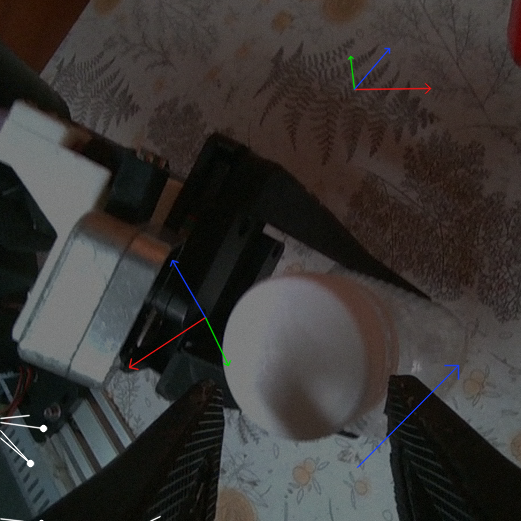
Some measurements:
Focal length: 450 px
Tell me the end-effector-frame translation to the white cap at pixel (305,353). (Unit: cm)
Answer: 0.0 cm right, 0.3 cm up and 1.2 cm forward from the fingertips.
